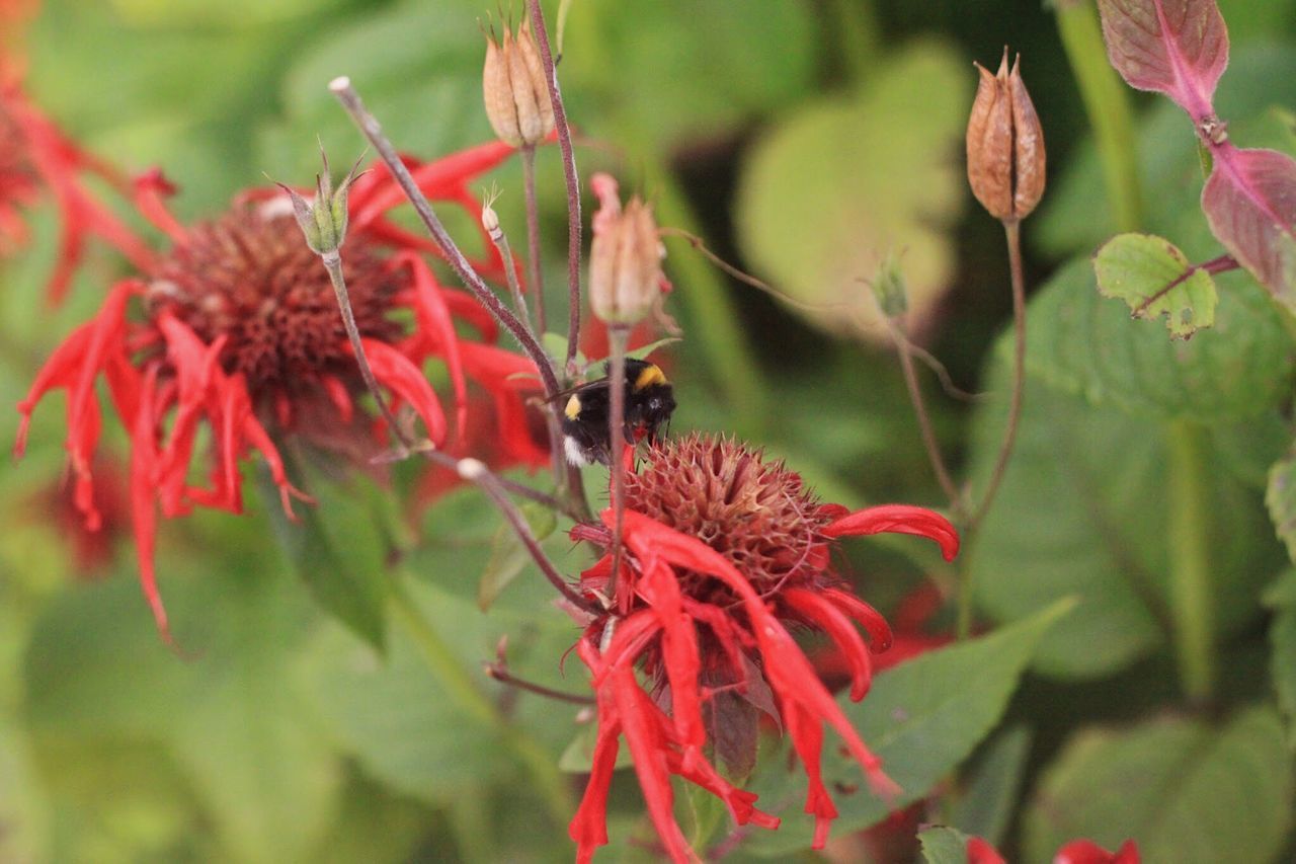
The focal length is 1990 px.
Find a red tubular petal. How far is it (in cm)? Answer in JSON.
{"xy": [770, 642], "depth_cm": 20.0}
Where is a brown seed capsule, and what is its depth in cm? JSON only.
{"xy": [1004, 144], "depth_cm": 21.8}
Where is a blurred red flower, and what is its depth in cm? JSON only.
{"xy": [272, 346], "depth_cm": 27.4}
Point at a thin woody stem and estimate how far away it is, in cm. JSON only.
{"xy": [440, 231], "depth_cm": 20.4}
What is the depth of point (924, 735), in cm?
25.4
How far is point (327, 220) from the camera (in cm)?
21.0
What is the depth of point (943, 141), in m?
0.383
